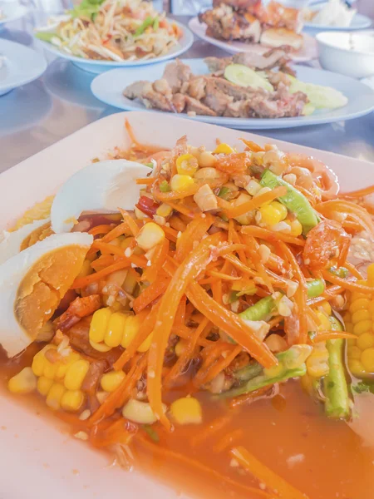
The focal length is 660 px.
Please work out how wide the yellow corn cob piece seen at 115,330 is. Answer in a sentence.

I'd say 0.6 inches.

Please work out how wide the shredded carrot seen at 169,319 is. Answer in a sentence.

I'd say 0.3 inches.

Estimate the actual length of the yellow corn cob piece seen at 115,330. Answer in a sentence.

I'd put the yellow corn cob piece seen at 115,330 at 1.1 inches.

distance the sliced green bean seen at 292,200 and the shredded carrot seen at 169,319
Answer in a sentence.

They're about 3.3 inches apart.

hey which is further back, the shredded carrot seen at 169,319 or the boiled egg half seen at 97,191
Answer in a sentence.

I'd go with the boiled egg half.

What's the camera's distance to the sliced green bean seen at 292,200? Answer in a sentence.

Its depth is about 12.1 inches.

